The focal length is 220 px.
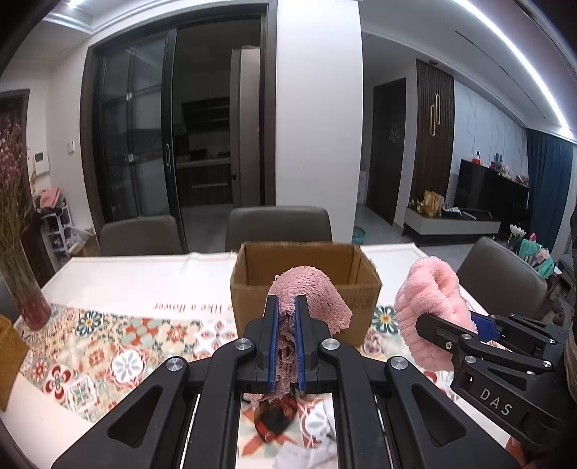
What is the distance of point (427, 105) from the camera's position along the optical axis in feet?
6.027

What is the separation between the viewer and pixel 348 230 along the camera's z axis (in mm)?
1663

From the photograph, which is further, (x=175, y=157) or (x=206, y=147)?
(x=206, y=147)

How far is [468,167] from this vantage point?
2084 millimetres

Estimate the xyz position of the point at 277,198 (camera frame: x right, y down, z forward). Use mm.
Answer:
(-60, -321, 1492)

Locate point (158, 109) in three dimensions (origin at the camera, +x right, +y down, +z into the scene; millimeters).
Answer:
(-912, -972, 1167)

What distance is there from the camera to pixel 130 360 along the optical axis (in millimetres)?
316

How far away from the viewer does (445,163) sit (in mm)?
2195

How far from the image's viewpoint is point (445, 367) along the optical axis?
11.1cm

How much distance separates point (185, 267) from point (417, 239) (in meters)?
2.561

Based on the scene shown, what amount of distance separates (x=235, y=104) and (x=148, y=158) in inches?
30.10

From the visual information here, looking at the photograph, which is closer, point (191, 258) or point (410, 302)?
point (410, 302)

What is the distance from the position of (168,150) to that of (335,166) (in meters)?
1.178

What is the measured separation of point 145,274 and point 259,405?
529 mm

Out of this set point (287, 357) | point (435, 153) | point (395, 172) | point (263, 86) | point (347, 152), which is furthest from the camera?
point (395, 172)

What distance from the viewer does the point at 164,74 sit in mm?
1034

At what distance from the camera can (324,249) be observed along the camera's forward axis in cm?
43.9
